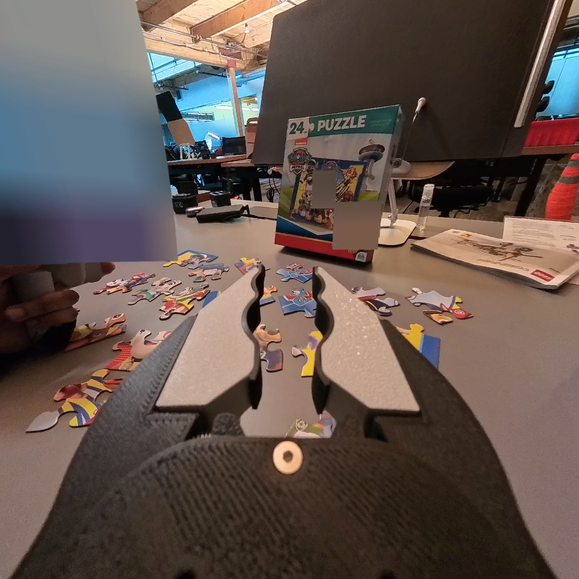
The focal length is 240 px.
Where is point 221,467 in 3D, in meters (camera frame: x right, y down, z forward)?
(-0.013, 0.035, 0.048)

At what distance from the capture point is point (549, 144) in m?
1.190

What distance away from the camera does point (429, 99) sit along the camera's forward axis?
35.0cm

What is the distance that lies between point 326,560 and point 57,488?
0.702 ft

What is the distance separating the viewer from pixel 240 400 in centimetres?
7.0

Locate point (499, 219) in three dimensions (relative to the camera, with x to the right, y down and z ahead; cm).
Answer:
(214.3, -71.8, 247.9)

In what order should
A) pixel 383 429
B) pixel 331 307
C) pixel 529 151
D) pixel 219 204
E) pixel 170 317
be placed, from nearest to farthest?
pixel 383 429
pixel 331 307
pixel 170 317
pixel 219 204
pixel 529 151

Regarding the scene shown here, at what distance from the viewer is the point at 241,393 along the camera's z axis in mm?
69

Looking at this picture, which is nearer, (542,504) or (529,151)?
(542,504)

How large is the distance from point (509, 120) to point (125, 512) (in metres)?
0.473

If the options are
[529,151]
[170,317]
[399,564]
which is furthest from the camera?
[529,151]

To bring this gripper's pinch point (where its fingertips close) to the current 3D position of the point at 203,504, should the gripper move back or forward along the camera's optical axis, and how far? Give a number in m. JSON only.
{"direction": "back", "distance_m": 0.109}

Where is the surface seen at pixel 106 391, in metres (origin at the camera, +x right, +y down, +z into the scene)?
(-0.166, 0.092, 0.220)

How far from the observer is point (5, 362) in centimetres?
26.1

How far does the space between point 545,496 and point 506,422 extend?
0.140 feet

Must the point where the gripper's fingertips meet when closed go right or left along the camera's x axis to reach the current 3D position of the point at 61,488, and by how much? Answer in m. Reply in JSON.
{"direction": "left", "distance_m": 0.046}

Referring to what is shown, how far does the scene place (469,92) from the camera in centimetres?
32.4

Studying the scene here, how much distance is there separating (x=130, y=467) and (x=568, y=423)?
0.261 m

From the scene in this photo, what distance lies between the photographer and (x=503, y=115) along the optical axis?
307mm

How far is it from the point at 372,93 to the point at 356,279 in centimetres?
30.6

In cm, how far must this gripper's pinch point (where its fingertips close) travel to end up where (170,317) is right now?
22.5

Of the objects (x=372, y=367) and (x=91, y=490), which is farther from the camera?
(x=372, y=367)

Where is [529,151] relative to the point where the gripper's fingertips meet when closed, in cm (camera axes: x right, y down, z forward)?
(116.2, -65.2, 102.3)

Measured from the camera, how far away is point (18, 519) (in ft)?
0.475

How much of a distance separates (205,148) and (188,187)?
219.5cm

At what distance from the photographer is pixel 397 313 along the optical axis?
0.286 metres

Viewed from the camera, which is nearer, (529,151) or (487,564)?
(487,564)
